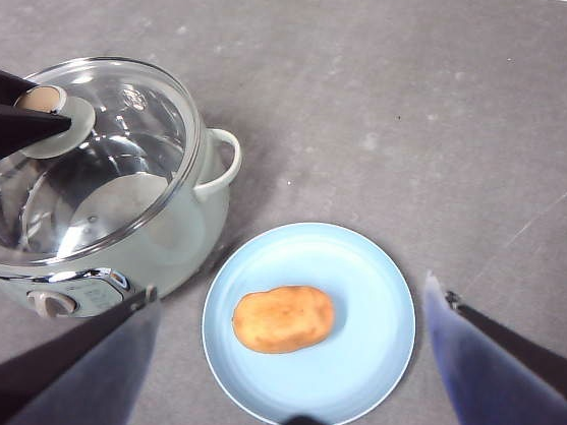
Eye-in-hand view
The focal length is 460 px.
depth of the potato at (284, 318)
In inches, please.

15.7 in

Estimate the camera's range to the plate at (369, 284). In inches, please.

18.1 in

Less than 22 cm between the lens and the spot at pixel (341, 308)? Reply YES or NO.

NO

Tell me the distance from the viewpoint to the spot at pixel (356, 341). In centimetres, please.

43.4 cm

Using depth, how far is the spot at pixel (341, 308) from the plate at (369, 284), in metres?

0.038 m

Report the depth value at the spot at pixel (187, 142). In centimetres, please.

42.5 cm

